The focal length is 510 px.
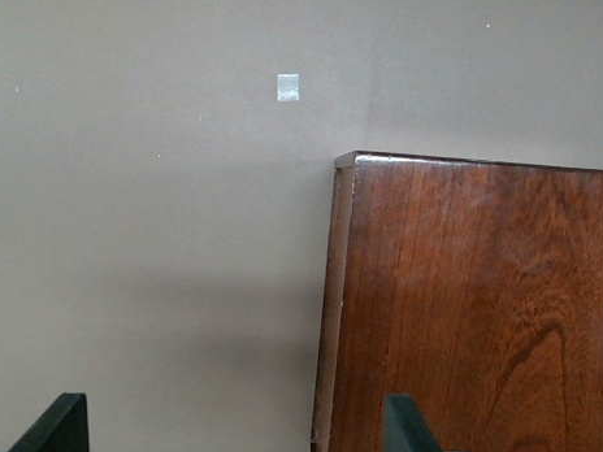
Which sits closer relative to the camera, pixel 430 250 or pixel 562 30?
pixel 430 250

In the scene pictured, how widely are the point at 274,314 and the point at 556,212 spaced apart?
0.323 metres

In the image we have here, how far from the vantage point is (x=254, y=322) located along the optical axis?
1.925 ft

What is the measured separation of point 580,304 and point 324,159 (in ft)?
0.962

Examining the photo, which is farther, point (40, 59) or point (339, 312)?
point (40, 59)

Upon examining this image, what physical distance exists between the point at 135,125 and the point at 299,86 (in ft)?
0.627

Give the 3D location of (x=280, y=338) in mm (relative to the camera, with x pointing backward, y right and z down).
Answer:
(-589, -26, 131)

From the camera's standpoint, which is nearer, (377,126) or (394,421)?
(394,421)

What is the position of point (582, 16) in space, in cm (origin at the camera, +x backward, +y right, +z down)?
(-56.2, 30.6, -22.9)

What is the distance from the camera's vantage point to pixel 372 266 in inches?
14.64

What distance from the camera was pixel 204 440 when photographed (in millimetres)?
599

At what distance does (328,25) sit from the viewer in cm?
55.6

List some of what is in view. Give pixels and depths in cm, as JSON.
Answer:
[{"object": "box", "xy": [499, 331], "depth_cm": 38.0}]

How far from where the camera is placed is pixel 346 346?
0.377m

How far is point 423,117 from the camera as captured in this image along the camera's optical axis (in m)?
0.570

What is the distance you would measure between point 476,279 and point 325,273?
22.9cm

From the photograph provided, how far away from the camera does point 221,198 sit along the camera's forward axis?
1.879 ft

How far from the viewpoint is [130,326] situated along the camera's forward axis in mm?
585
